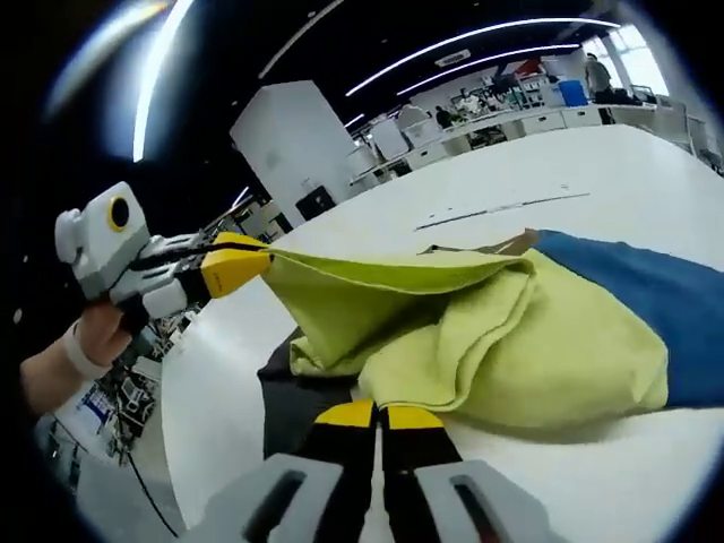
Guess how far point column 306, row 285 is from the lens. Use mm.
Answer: About 166 mm from the camera.
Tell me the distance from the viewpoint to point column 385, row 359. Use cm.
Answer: Its depth is about 14.6 cm.
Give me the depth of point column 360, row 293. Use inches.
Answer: Close to 6.7 in.
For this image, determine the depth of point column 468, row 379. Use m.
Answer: Close to 0.110 m.
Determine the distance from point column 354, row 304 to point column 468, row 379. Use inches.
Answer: About 3.8 in, straight-line.
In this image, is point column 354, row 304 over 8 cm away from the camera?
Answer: yes
